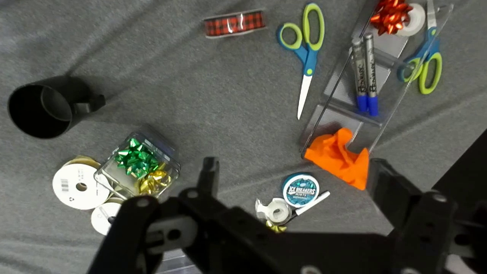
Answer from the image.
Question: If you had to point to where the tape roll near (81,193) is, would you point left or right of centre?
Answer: Left

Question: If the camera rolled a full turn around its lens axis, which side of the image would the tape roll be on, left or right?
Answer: Left

